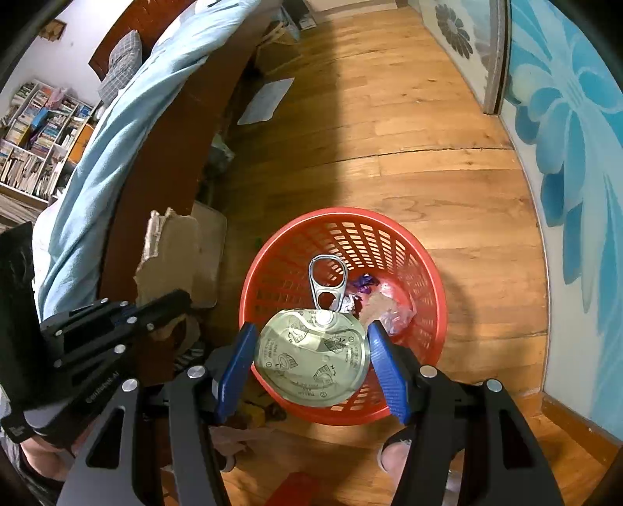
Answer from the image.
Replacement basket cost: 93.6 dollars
How far does the can lid located at <312, 356> lie from the point of view of this shot? Spell it out.
eleven centimetres
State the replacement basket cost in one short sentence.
The replacement basket costs 93.6 dollars.
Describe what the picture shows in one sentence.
A gripper with blue-tipped jaws holds a can lid with a pull tab over a red plastic basket on a wooden floor, beside a bed and a panel with a blue flower design.
Say the depth of the basket located at <425, 273>. Spell it out.
twenty-five centimetres
Tell me how far into the scene the spot at pixel <289, 339> sits, measured from the camera. Spell it out.
eleven centimetres
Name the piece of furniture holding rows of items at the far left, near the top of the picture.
It is a bookshelf filled with books.
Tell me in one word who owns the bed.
Unknown
